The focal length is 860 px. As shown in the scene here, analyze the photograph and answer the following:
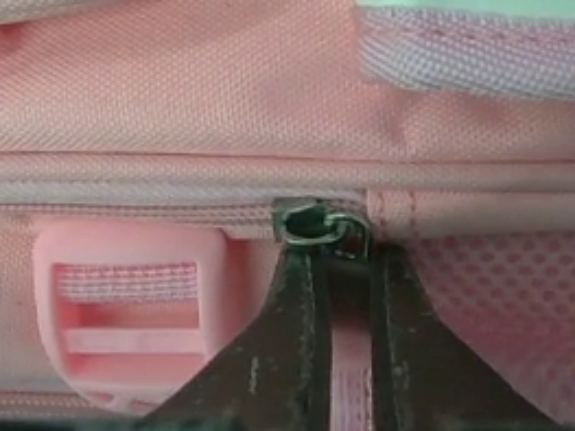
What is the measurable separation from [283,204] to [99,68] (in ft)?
0.13

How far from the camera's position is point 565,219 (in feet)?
0.46

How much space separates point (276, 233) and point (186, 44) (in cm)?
3.4

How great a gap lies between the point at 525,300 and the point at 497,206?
0.02 m

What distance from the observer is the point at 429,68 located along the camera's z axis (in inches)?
4.77

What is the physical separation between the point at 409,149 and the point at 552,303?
42 mm

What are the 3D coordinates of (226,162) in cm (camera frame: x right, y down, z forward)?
(-1.0, -0.9, 14.4)

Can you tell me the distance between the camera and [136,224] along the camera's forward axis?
155 millimetres

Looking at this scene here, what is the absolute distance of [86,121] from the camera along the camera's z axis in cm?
14.7

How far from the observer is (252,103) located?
0.456 feet

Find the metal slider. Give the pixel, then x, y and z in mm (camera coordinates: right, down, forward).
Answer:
(329, 226), at (7, 2, 141)

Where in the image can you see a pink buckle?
[119,307]

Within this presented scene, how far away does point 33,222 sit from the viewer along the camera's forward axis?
6.37 inches

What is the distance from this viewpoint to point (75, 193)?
0.15 meters

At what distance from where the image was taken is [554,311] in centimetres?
15.4

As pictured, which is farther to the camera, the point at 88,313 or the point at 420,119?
the point at 88,313

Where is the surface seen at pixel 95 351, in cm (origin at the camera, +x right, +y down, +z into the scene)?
(-3.5, 2.4, 16.4)
